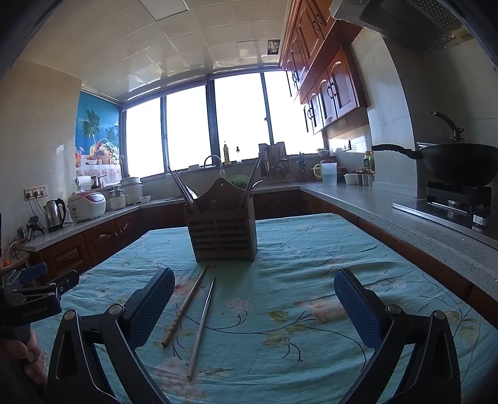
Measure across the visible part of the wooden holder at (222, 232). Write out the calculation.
Physical size ≈ 18.7 cm
Edges: (216, 180), (223, 258)
Apparent size = √((223 - 216)² + (258 - 180)²) = 78 px
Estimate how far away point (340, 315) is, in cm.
20.1
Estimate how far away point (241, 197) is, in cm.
44.4
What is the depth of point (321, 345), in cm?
16.4
